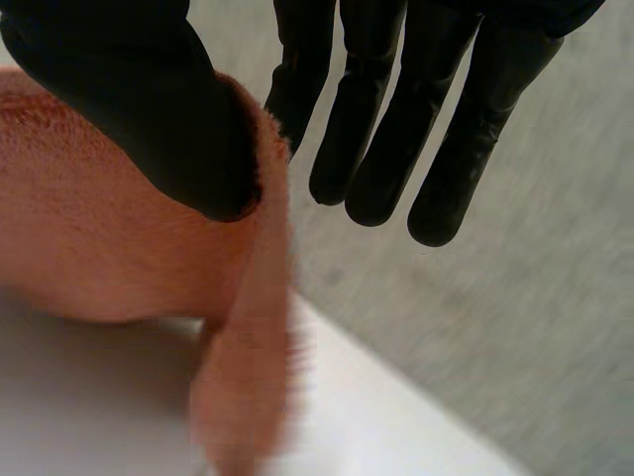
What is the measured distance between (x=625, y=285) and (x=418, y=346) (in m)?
0.305

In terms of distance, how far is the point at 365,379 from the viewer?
570 millimetres

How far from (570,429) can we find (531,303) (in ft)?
0.633

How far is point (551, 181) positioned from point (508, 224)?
84mm

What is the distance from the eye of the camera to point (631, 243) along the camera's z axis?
0.536 meters

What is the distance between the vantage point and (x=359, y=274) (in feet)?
2.214

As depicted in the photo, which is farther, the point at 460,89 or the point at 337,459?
the point at 460,89

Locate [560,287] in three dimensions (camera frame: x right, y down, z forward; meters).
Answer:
(0.363, 0.077, 0.569)

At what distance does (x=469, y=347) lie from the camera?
61.8 centimetres

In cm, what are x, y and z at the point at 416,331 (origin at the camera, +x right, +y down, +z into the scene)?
(17.0, 16.0, 64.5)

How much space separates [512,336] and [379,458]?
302 mm

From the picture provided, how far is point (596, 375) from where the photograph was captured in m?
0.558

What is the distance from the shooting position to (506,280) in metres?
0.594

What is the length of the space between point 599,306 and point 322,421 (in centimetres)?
43.1

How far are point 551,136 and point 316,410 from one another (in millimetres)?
500

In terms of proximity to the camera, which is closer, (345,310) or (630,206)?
(630,206)

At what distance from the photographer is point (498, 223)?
0.594 m

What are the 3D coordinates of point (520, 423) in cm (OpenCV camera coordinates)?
(31.9, 29.2, 59.6)

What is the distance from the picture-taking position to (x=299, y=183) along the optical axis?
0.706m

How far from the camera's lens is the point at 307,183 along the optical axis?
701 millimetres
